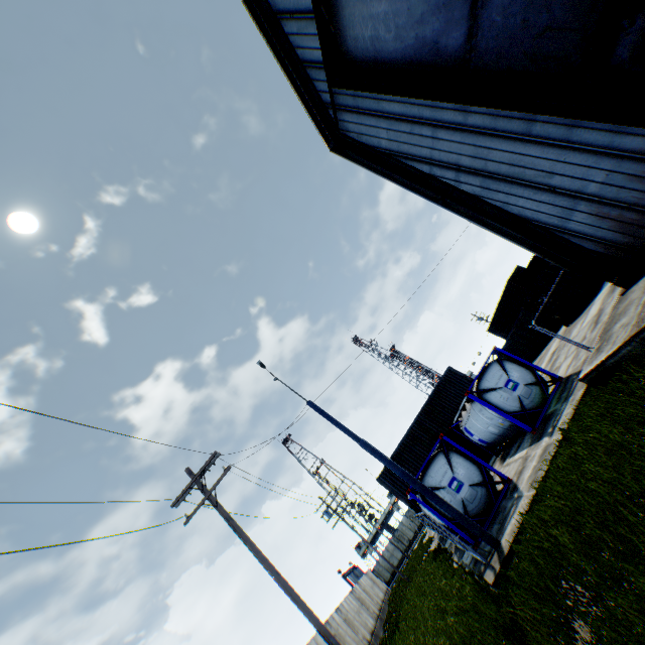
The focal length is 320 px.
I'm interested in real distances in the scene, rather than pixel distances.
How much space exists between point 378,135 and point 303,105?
3096 millimetres

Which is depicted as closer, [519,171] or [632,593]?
[632,593]

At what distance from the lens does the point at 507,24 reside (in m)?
7.46

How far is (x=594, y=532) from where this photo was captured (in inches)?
195

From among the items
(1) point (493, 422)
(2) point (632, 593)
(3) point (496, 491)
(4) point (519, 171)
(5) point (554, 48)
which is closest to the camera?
(2) point (632, 593)

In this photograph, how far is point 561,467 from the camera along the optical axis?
7.65 metres

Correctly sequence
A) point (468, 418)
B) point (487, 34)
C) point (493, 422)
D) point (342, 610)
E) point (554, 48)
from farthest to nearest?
point (342, 610), point (468, 418), point (493, 422), point (487, 34), point (554, 48)

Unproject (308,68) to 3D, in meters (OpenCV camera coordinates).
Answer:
(-0.47, -8.74, 11.07)

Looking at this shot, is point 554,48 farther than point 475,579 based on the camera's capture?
No

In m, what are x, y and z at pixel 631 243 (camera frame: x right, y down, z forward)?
(8.54, -2.19, 8.91)

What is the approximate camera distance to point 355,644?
20453mm

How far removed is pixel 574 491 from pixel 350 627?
939 inches

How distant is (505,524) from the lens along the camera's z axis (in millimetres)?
10305

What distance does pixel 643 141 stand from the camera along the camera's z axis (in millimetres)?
7152

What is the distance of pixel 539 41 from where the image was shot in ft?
24.1

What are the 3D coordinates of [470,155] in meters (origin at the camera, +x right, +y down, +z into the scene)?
(4.52, -5.11, 9.88)

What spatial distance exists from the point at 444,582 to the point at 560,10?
18.0 m

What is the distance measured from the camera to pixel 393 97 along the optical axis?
9.98m

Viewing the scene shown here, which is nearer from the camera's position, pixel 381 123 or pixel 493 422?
pixel 381 123

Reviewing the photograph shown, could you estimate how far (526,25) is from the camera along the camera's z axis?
286 inches

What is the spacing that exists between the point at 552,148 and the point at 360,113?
6094 mm

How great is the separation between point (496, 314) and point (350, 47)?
40.5 m

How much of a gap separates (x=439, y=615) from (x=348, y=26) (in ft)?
62.7
